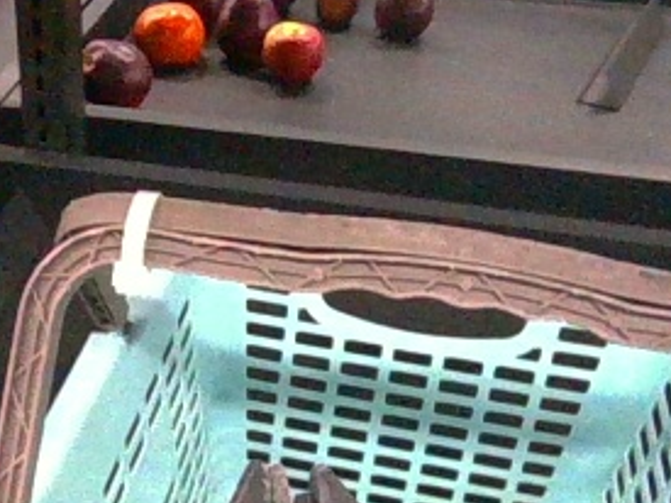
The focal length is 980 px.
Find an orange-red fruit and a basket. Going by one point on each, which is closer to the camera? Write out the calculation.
Orange-red fruit: at (169, 30), depth ≈ 116.0 cm
Basket: at (572, 482), depth ≈ 53.4 cm
Compare the depths: 53.4 < 116.0
Closer: basket
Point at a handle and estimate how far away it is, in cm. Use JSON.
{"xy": [635, 306], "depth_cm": 28.8}
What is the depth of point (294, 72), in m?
1.14
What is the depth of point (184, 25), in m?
1.16
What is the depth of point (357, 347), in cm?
53.5
